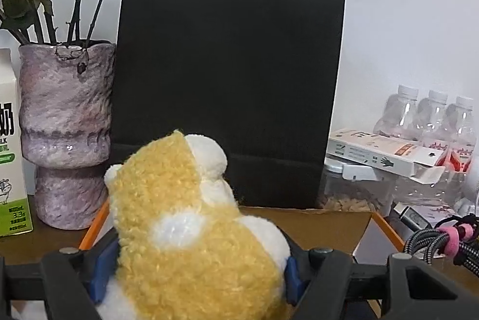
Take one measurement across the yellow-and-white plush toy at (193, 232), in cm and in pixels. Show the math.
Physical size: about 5.3 cm
Opposite edges: (119, 239), (275, 226)
Apparent size = sqrt((275 - 119)^2 + (239 - 226)^2) = 157 px
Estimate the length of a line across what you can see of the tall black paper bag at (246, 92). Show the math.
Physical size: about 25.1 cm
Opposite edges: (114, 77), (333, 102)
Apparent size = sqrt((333 - 114)^2 + (102 - 77)^2) = 220 px
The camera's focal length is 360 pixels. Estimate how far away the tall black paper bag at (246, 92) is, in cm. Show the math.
Depth = focal length * physical size / apparent size = 360 * 25.1 / 220 = 41.1 cm
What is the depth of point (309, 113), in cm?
39.8
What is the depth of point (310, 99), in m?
0.393
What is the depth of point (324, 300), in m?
0.073
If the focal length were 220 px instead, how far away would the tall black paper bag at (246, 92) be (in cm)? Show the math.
Depth = focal length * physical size / apparent size = 220 * 25.1 / 220 = 25.1 cm
